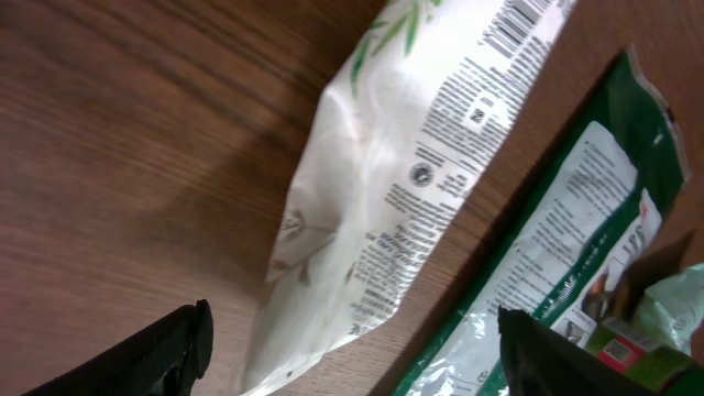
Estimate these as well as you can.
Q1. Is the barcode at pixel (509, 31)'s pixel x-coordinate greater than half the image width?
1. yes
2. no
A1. 1

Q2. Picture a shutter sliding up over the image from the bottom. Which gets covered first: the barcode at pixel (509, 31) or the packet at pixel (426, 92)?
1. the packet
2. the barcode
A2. 1

